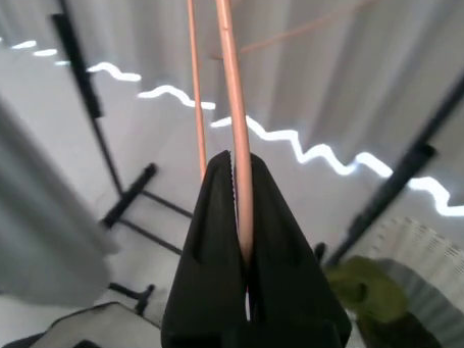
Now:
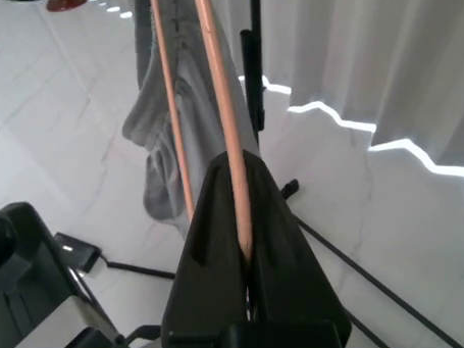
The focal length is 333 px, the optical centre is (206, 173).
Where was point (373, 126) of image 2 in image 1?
[213, 104]
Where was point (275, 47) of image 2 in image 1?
[114, 37]
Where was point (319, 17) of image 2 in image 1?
[148, 5]
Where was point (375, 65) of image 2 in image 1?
[205, 48]
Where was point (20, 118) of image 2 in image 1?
out of view
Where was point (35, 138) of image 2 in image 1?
out of view
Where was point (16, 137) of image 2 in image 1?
out of view
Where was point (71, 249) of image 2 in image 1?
out of view
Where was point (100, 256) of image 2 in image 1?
out of view
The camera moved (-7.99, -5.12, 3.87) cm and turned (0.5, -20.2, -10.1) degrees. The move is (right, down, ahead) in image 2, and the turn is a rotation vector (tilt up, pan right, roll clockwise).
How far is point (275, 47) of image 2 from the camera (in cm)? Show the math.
In image 1: (114, 37)
Lens distortion: small
Corrected for the turn = (114, 37) rotated by (-0.5, 20.2, 10.1) degrees = (257, 40)
Disparity in x = 257 - 275 = -18 px
Pixels from centre = 257 - 206 = 51 px
Depth = (focal length * move right - pixels from centre * move ahead) / disparity = (333 * (-7.99) - 51 * 3.87) / (-18) = (-2660.67 - 197.37) / (-18) = -2858.04 / (-18) = 158.8 cm
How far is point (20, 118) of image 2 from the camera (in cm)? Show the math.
In image 1: out of view, so can't triangulate
Depth ~ 205.4 cm
